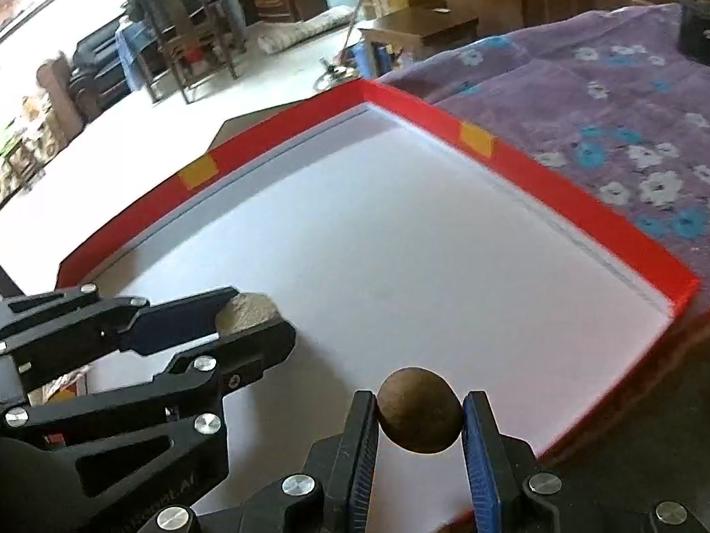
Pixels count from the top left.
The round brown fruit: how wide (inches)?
0.9
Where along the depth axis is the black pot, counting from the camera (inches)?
10.2
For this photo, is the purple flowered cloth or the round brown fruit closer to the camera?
round brown fruit
